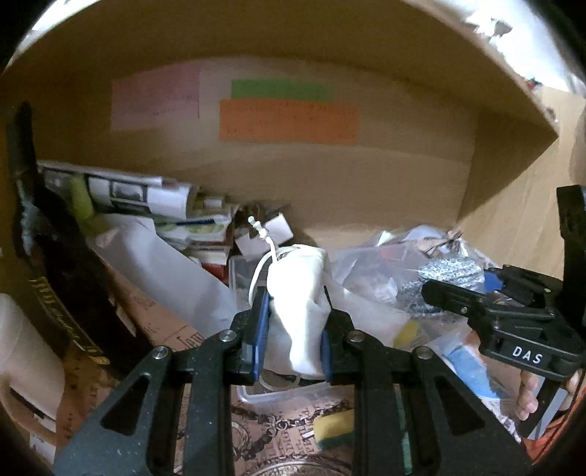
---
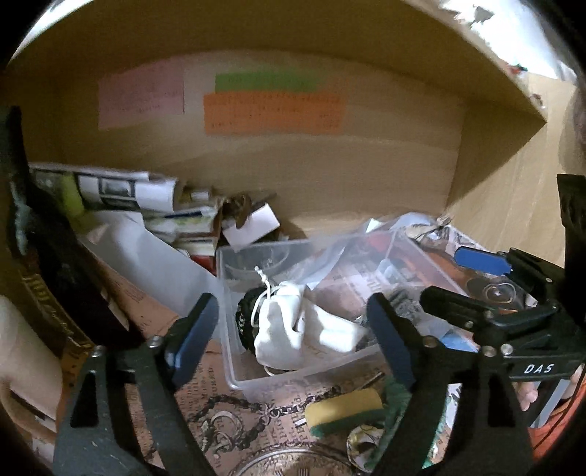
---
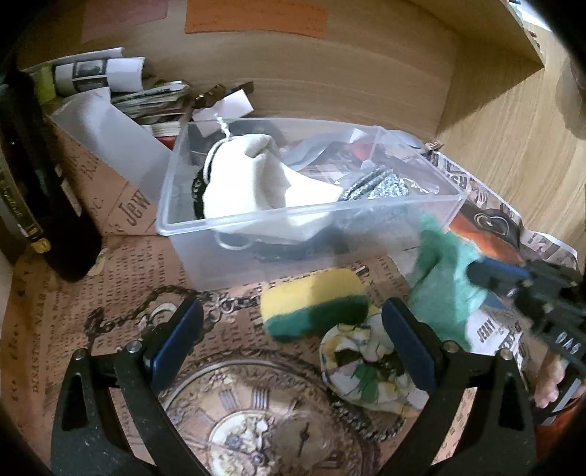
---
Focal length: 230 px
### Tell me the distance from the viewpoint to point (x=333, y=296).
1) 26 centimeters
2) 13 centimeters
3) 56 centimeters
2)

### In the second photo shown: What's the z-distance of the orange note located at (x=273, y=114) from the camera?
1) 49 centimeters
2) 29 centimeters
2)

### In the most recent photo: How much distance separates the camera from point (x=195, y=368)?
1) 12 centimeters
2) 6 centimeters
1)

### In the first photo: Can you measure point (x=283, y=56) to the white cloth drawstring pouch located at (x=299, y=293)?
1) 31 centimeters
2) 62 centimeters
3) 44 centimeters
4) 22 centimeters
1)

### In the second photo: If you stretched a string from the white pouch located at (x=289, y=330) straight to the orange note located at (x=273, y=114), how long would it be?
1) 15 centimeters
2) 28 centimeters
2)

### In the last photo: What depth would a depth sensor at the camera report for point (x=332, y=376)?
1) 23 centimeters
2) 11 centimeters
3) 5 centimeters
2)

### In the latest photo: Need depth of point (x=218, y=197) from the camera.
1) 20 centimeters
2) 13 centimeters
2)

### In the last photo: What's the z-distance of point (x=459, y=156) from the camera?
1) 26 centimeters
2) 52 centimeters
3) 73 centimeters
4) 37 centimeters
4)

